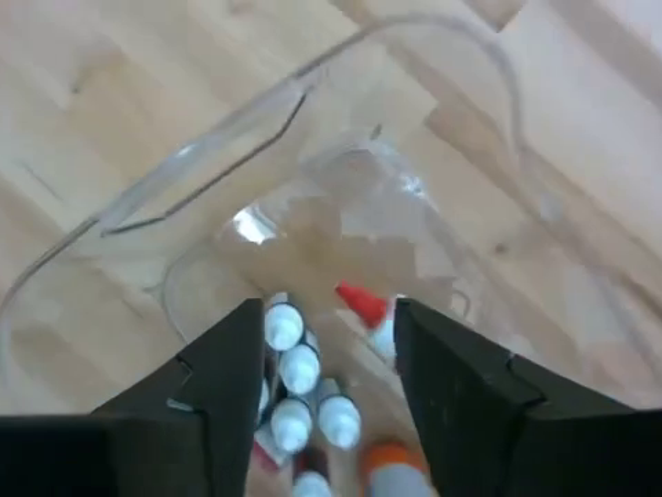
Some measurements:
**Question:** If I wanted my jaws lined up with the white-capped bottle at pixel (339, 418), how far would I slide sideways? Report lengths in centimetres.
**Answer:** right by 0.8

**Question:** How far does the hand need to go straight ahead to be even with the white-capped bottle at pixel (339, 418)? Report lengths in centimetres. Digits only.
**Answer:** 5.7

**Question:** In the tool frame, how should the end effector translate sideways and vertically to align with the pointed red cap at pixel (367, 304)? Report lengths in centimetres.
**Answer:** right by 2.2, down by 4.1

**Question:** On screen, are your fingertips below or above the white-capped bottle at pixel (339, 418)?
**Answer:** above

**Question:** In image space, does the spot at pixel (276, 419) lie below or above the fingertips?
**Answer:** below

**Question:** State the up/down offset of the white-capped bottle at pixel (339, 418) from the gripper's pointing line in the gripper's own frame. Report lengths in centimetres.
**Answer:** down by 8.0

